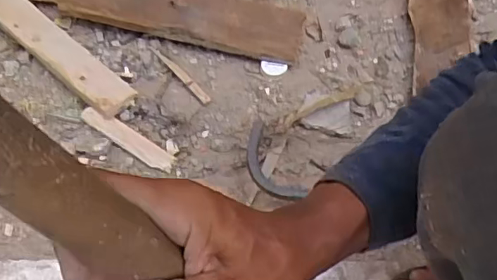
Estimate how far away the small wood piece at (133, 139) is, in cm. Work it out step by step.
Opposite edges: (83, 109), (171, 167)
Physical size ≈ 14.4 cm
Size in the image = √((171 − 83)² + (167 − 109)²) = 105 px
Focal length ≈ 530 px
Distance = focal length × physical size / size in the image = 530 × 14.4 / 105 = 72.7 cm
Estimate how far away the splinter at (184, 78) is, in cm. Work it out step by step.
Opposite edges: (151, 46), (207, 103)
Physical size ≈ 11.9 cm
Size in the image = √((207 − 151)² + (103 − 46)²) = 80 px
Distance = focal length × physical size / size in the image = 530 × 11.9 / 80 = 78.8 cm
